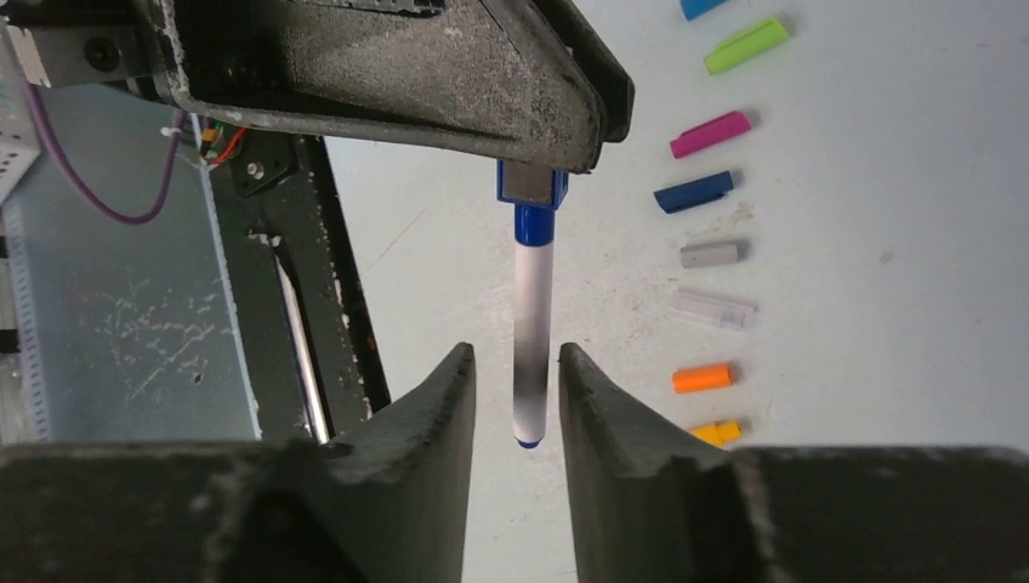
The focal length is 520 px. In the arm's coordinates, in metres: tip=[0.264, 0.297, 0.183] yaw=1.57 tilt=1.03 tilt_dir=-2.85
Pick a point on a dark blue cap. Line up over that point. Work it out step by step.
Dark blue cap: at (701, 191)
Where the gripper would land: (649, 342)
Offset right in the picture ≈ 0.034 m
Offset up in the picture ≈ 0.082 m
Picture right, in the arm's axes = (cos(yaw), sin(yaw)) = (cos(1.57), sin(1.57)) = (0.001, 1.000)
Picture up, in the arm's axes = (-sin(yaw), cos(yaw)) = (-1.000, 0.001)
Move = offset right · picture right + offset up · picture up = 0.034 · (0.001, 1.000) + 0.082 · (-1.000, 0.001) = (-0.082, 0.034) m
New position = tip + move = (0.264, 0.297) + (-0.082, 0.034) = (0.182, 0.331) m
Length of the move = √((-0.082)² + 0.034²) = 0.089 m
Lined up already (within 0.02 m)? 0.089 ≥ 0.02, so no
